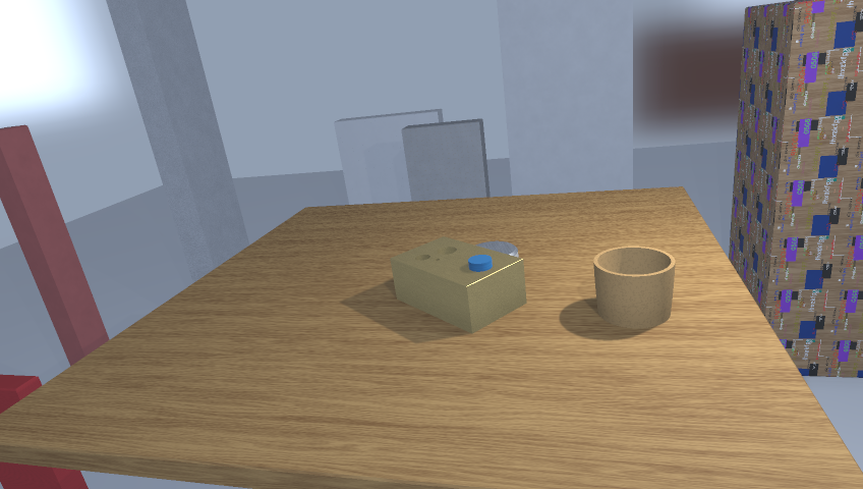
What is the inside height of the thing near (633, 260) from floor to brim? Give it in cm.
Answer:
6.7
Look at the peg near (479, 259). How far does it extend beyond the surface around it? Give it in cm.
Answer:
1.2
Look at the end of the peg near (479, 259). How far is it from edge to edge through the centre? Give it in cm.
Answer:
3.3
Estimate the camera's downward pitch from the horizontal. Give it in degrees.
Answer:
20
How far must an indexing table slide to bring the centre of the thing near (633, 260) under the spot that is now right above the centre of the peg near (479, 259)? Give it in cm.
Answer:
19.9
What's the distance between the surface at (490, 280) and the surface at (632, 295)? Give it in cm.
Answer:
17.9
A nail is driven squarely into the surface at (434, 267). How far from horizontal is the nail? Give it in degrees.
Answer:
89
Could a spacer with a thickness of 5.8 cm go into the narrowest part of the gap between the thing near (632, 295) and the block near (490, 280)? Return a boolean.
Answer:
true
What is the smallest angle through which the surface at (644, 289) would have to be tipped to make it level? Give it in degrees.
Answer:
88
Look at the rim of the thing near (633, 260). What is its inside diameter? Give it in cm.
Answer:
8.8
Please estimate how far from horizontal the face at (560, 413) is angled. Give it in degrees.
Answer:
0
